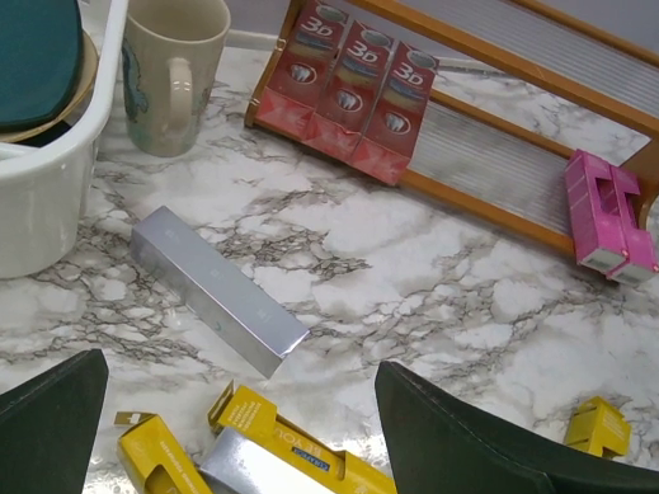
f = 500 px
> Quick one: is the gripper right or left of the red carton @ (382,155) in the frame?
Left
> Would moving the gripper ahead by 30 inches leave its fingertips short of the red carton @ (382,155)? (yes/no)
No
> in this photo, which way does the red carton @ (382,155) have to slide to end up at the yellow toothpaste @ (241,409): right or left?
Left
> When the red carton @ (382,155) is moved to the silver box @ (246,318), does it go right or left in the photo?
Left
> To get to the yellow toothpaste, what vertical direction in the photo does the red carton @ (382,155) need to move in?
Down
